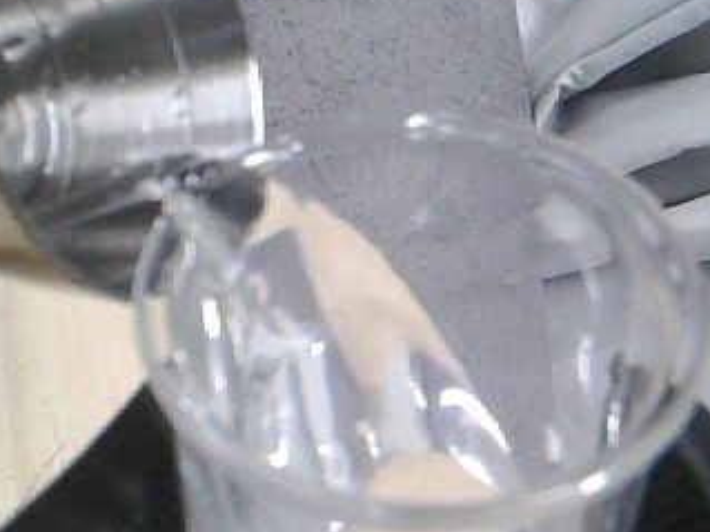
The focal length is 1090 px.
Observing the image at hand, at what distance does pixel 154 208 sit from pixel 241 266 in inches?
0.75

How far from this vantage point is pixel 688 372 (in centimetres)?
10.6

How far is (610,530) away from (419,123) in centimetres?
4.4

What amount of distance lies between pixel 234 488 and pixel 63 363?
190 millimetres

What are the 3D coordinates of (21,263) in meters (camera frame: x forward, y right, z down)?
(0.102, -0.030, 0.000)

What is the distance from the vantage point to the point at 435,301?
12.3 cm

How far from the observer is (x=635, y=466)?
0.101 metres

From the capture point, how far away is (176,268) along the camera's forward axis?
0.361 feet

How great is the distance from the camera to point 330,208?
0.120m

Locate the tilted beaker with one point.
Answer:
[412,404]

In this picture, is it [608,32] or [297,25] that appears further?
[608,32]

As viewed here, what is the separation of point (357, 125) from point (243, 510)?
0.136ft

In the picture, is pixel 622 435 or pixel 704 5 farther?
pixel 704 5

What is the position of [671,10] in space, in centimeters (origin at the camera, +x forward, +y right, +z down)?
(54.1, 16.2, -13.1)

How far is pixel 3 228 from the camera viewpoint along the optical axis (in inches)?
3.79

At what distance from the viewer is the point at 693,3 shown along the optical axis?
53.0cm

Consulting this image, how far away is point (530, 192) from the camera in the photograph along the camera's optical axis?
116mm

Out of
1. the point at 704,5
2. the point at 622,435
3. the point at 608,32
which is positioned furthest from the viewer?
the point at 608,32
